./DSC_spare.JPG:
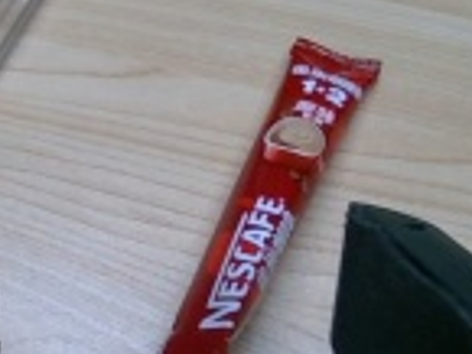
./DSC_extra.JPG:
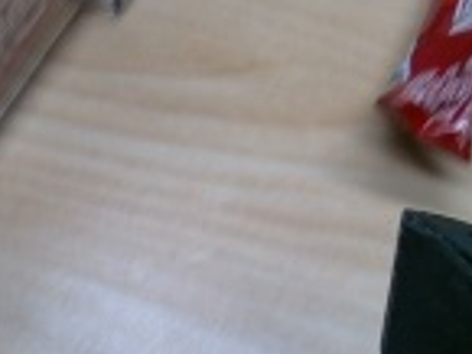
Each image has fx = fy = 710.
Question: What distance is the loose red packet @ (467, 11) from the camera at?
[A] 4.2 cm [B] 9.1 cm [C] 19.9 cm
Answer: [C]

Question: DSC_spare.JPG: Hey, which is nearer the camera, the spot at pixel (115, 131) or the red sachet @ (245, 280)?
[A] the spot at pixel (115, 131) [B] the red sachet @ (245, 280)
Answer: [B]

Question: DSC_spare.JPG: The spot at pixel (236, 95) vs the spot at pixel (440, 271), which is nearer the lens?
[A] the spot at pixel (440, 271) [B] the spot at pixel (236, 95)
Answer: [A]

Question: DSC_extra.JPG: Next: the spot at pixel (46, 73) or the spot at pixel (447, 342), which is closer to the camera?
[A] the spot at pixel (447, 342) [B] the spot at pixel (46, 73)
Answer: [A]

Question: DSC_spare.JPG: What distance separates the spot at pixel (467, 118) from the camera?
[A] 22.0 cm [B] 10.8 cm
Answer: [A]

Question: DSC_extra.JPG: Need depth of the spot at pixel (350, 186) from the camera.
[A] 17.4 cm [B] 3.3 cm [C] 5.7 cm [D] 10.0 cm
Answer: [A]

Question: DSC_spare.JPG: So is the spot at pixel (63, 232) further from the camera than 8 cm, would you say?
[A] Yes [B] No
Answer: [A]

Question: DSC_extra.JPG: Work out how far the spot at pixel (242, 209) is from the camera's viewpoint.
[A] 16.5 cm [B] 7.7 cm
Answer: [A]

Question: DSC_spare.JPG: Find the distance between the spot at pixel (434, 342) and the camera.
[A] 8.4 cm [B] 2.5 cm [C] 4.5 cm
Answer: [A]

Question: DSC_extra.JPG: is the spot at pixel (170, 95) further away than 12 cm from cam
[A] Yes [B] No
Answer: [A]

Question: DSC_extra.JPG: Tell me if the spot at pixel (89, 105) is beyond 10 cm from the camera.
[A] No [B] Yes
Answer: [B]

